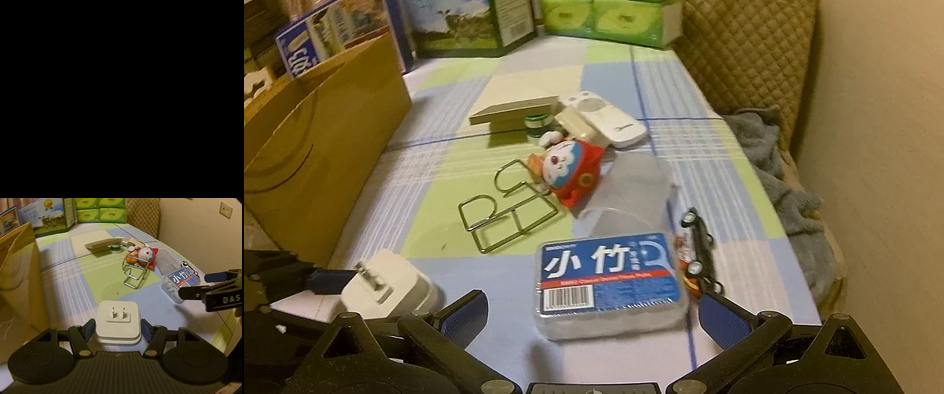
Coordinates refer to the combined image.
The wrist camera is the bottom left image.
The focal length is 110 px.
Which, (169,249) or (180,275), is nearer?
(180,275)

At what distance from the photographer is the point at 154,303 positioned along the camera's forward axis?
0.639 ft

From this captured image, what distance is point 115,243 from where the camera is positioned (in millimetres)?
281

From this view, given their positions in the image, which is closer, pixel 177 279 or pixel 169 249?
pixel 177 279

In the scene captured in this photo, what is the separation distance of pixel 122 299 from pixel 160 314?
7.0cm

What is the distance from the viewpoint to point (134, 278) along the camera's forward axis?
0.769 feet

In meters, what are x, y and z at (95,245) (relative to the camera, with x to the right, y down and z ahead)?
(-0.058, -0.119, 0.255)

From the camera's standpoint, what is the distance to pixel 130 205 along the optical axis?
1.862 feet

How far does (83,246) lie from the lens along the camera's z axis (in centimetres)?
32.8

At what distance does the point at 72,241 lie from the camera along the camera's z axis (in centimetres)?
35.5

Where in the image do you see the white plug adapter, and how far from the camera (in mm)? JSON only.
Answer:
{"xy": [118, 323], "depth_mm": 133}

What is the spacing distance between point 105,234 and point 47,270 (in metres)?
0.258

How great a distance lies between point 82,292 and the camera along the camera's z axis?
20.7cm

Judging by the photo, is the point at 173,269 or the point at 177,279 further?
the point at 173,269

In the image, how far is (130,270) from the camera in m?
0.252

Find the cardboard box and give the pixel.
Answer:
(16, 282)

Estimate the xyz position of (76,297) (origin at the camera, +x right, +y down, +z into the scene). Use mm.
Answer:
(-78, 7, 199)

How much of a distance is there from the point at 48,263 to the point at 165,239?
916 millimetres

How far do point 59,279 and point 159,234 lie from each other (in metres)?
0.950
